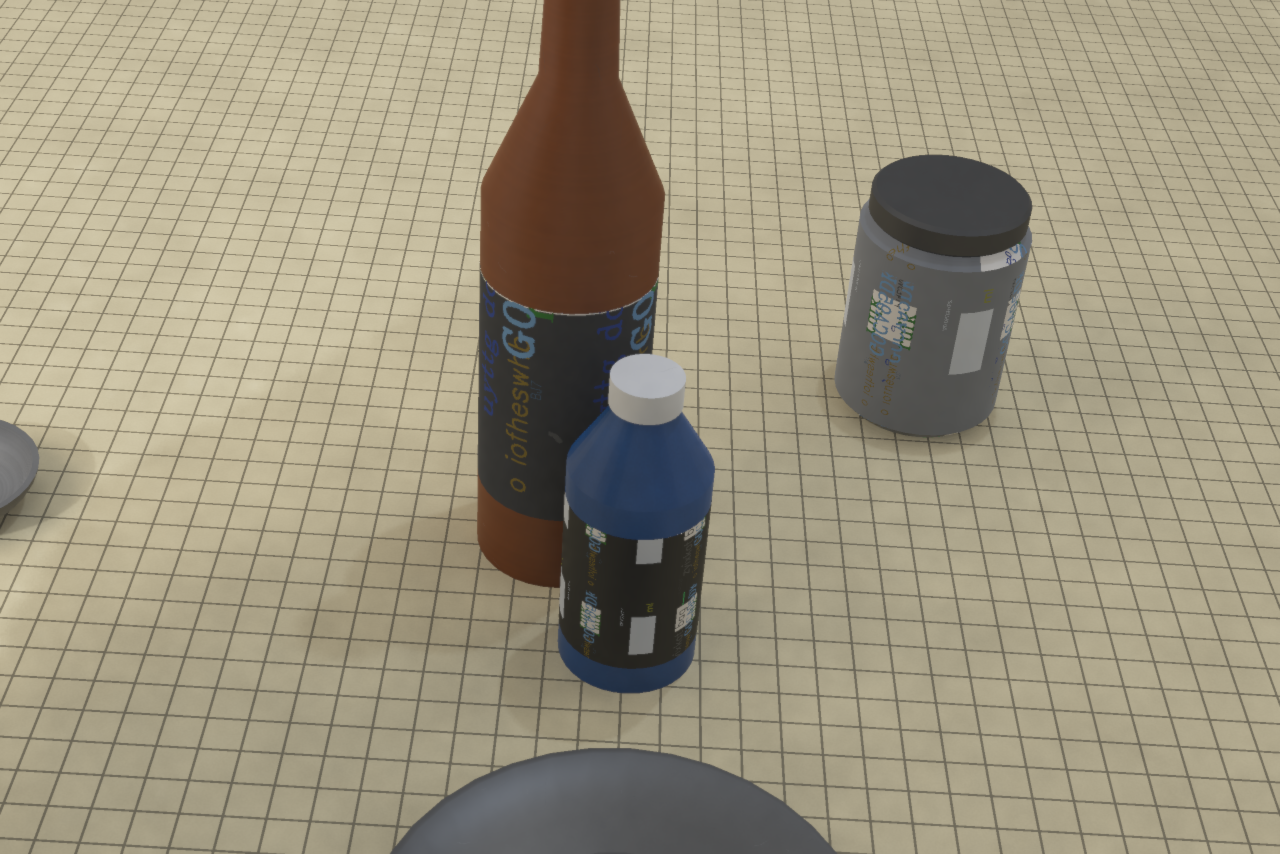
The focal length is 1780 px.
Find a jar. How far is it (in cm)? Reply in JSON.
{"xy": [933, 294], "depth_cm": 86.3}
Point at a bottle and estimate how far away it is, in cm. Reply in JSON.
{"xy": [635, 534], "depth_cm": 70.8}
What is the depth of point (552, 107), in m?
0.691
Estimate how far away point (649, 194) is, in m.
0.715
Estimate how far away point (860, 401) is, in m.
0.920
